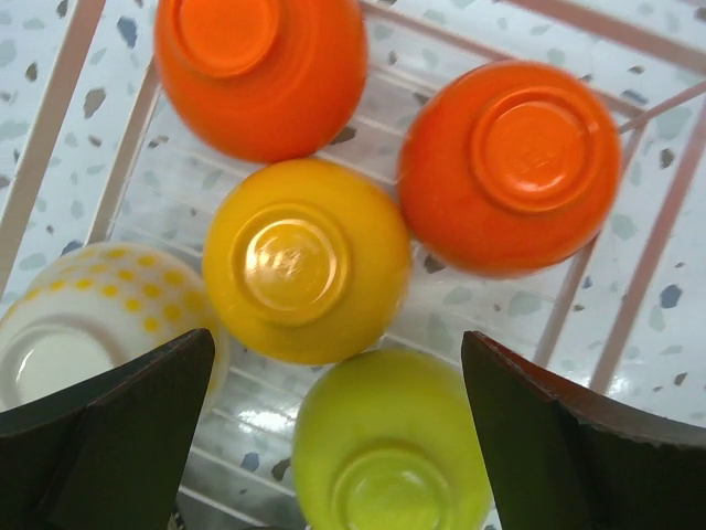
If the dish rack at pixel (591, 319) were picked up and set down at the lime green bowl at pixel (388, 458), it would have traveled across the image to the left.
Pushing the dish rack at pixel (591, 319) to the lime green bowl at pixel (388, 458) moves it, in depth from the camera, closer
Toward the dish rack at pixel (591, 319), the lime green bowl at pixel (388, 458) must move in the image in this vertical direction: up.
